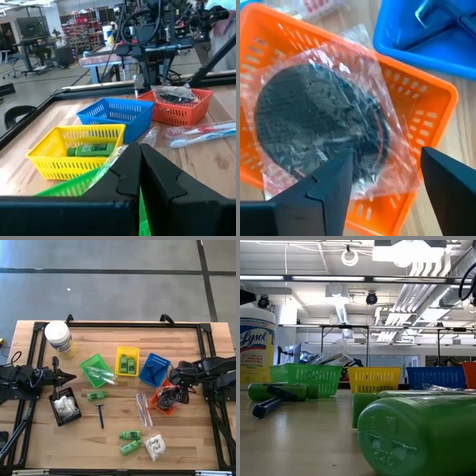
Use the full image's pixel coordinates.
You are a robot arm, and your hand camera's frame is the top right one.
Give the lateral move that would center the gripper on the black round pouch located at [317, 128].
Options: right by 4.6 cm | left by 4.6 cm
left by 4.6 cm
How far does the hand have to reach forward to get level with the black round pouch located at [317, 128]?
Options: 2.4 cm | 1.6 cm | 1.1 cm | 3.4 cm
3.4 cm
